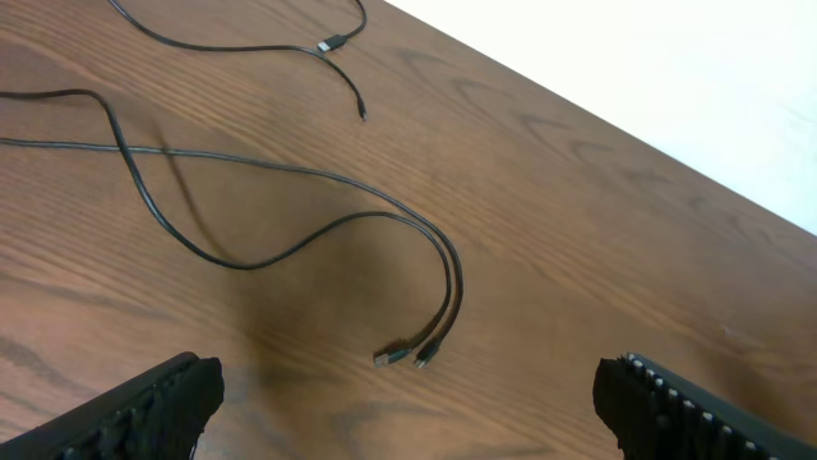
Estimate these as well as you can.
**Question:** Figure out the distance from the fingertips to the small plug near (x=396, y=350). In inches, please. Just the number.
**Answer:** 11.7

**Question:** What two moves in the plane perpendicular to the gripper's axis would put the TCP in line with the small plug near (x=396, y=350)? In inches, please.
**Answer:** 0.5 left and 7.7 down

